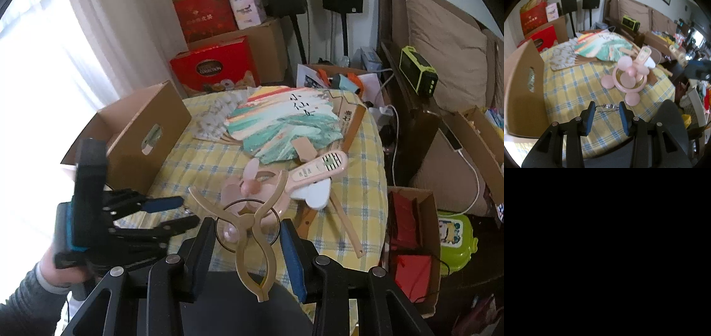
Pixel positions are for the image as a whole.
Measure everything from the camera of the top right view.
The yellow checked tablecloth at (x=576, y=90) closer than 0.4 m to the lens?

yes

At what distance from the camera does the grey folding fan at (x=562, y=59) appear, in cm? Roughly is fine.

roughly 22 cm

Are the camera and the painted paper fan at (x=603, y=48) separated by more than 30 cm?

no

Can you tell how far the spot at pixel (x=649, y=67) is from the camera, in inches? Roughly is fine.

roughly 7 in

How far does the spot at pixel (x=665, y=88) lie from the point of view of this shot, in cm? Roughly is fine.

roughly 19 cm

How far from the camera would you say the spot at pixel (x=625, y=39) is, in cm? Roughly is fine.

roughly 32 cm

